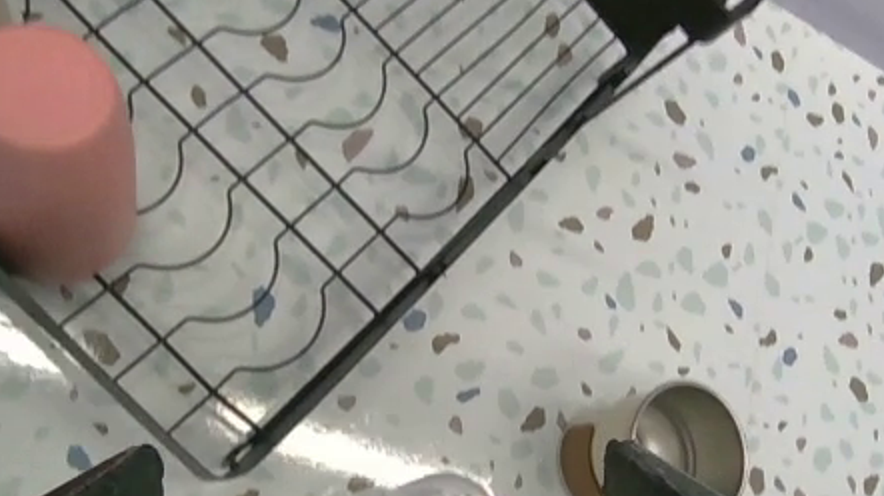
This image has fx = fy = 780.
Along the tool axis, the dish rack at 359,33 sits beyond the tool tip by 376 mm.
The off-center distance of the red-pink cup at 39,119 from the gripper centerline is 126 mm to the left.
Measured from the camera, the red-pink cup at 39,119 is 271 mm away.
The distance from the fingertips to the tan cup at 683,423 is 349 mm.
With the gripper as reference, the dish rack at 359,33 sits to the left.
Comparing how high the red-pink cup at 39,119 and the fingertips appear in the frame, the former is higher.
